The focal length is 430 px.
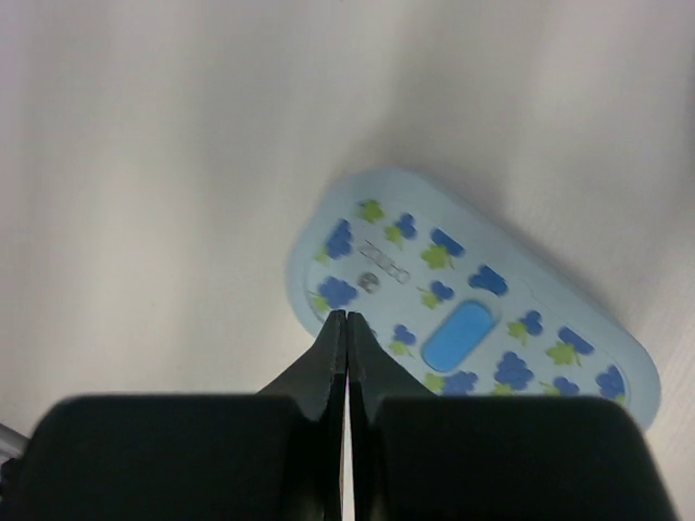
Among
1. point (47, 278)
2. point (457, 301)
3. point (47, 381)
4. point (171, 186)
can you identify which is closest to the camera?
point (457, 301)

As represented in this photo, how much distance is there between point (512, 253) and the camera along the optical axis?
0.612ft

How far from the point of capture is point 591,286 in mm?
226

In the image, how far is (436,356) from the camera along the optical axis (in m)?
0.210

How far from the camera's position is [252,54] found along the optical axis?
25.4 centimetres

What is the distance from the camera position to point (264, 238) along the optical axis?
0.280 metres

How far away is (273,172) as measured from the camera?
26.7 centimetres

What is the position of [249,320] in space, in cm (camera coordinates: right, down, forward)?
(-7.2, 3.9, 29.9)

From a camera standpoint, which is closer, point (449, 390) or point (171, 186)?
point (449, 390)

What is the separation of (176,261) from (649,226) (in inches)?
11.55

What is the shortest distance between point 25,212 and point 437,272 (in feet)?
1.115

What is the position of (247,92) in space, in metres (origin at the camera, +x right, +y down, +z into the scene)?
(-0.064, -0.106, 0.260)

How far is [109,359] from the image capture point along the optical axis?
1.154 feet

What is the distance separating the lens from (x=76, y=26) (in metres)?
0.286

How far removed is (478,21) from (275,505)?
0.240 metres

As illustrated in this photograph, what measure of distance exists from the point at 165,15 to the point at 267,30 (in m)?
0.073

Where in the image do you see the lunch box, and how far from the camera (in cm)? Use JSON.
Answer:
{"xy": [467, 304], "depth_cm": 19.9}
